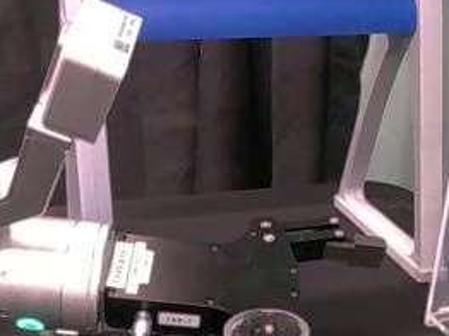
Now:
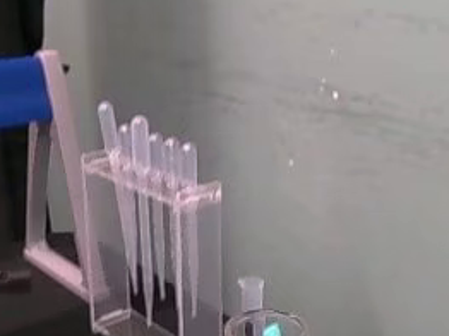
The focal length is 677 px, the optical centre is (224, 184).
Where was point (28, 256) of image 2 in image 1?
[340, 205]
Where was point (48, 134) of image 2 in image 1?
[404, 52]
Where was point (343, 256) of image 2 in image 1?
out of view
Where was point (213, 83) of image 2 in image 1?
out of view
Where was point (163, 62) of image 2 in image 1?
out of view
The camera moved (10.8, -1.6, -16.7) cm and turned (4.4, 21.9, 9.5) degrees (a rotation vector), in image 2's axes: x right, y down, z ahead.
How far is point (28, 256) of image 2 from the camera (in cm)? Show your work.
In image 1: (340, 205)
Lens distortion: small
Without the rotation = (340, 205) rotated by (-4.4, -21.9, -9.5) degrees = (85, 260)
Disparity in x = 85 - 28 = 57 px
Pixels from centre = 85 - 224 = -139 px
Depth = (focal length * move right - pixels from centre * move ahead) / disparity = (677 * 10.8 - (-139) * (-16.7)) / 57 = (7311.6 - 2321.3) / 57 = 4990.3 / 57 = 87.5 cm
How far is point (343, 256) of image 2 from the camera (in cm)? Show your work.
In image 1: out of view, so can't triangulate
Depth ~ 94.9 cm
